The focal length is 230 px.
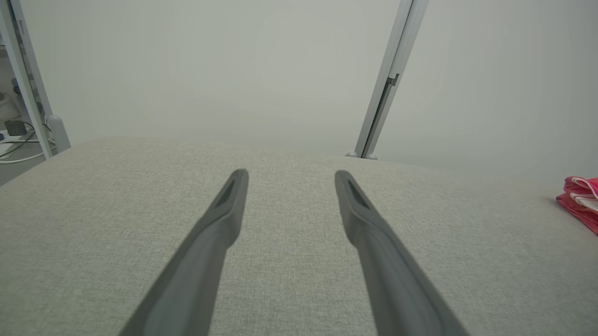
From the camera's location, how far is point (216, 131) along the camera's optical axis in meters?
0.74

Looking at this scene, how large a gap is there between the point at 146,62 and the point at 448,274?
0.81 meters

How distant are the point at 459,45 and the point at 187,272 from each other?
31.61 inches

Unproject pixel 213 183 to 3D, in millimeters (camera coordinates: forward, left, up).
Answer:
(312, 116, -32)

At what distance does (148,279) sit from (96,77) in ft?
2.46

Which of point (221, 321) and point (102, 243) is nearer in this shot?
point (221, 321)

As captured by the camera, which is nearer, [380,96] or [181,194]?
[181,194]

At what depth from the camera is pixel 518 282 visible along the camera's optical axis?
0.756 feet

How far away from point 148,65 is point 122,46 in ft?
0.26

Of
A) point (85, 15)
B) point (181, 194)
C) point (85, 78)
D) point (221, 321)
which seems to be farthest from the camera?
point (85, 78)

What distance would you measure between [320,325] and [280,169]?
230mm

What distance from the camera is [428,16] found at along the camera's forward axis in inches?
22.92

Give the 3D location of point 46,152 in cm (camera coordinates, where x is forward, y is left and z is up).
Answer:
(84.0, 97.8, 2.7)

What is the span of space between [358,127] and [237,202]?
2.262 feet

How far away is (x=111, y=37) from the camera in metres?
0.60

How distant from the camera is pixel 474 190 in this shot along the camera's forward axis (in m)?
0.40

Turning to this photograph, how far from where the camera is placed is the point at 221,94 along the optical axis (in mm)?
681

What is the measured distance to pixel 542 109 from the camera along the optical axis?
2.284ft

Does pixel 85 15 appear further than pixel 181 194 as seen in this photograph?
Yes

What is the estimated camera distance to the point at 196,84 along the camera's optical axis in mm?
666

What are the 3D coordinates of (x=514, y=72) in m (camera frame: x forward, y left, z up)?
(0.644, -0.631, 0.256)

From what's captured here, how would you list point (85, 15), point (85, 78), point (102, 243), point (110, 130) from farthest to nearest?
1. point (110, 130)
2. point (85, 78)
3. point (85, 15)
4. point (102, 243)

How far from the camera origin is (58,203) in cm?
24.5
